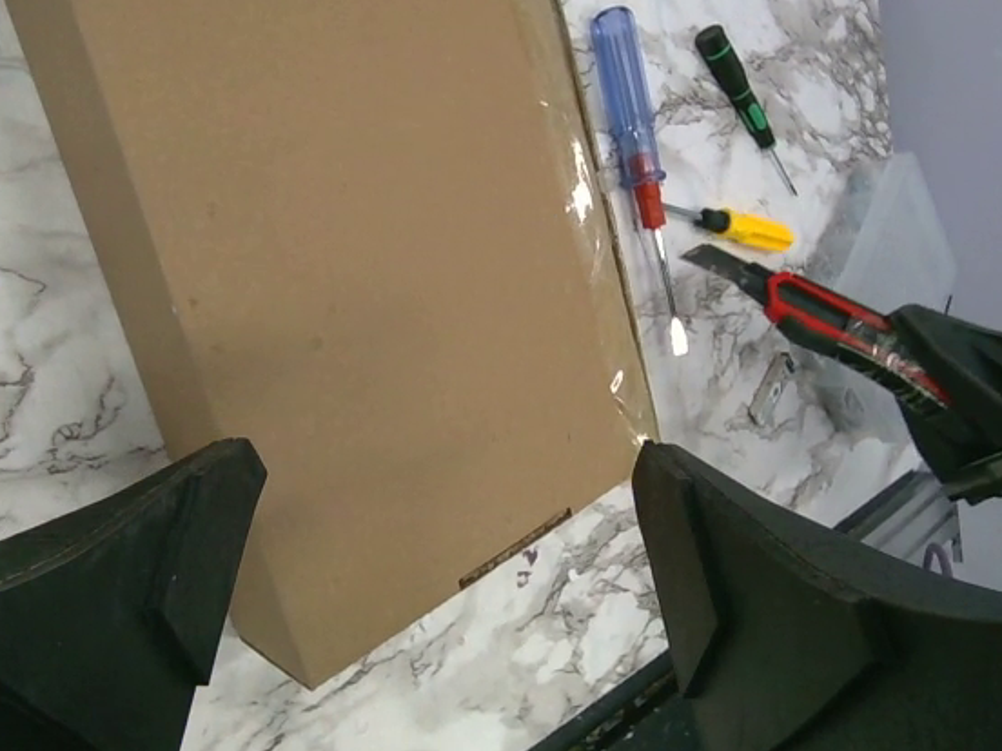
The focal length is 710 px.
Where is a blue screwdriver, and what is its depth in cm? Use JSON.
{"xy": [612, 28], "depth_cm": 38.4}
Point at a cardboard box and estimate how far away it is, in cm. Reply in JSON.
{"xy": [314, 142], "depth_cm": 21.8}
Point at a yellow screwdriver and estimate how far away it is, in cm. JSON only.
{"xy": [750, 231], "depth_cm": 46.1}
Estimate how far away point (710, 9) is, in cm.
46.8
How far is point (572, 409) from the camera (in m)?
0.286
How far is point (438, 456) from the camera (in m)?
0.244
